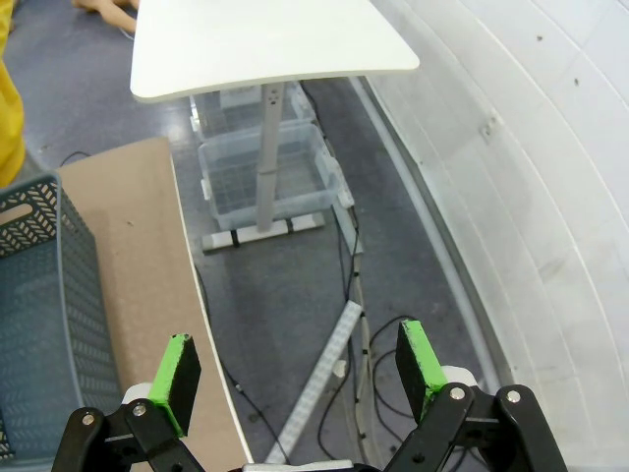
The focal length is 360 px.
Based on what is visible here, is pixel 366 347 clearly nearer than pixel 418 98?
Yes

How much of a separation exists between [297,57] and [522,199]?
84.3 centimetres

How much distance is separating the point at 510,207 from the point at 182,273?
1082mm

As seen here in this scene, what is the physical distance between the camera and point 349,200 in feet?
4.899

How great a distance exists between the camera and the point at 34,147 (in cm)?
144.0

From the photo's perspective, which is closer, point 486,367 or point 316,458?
point 316,458

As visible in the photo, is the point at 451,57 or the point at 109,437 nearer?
the point at 109,437

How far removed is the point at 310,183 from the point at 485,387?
1159mm

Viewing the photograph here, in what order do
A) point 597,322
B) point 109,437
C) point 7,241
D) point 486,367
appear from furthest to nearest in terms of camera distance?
point 486,367 → point 597,322 → point 7,241 → point 109,437

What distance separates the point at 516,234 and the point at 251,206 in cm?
97.3

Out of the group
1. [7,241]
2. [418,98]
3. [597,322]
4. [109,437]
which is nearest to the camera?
[109,437]

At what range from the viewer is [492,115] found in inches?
41.26

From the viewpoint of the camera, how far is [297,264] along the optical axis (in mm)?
1403

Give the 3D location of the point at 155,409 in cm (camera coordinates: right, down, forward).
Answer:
(-4.6, 4.7, 8.9)

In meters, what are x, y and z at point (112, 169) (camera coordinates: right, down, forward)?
(-0.300, -0.113, 0.464)

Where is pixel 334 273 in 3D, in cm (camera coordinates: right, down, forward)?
(7.9, 11.1, 140.9)

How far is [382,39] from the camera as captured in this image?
2.246 ft

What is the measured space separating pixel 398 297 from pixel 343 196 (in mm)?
475

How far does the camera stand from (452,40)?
3.614 feet

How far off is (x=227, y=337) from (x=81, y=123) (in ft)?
4.523

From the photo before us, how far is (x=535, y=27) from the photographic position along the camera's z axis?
2.433 feet

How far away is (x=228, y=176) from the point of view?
150.9cm

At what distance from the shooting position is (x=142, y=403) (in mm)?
90
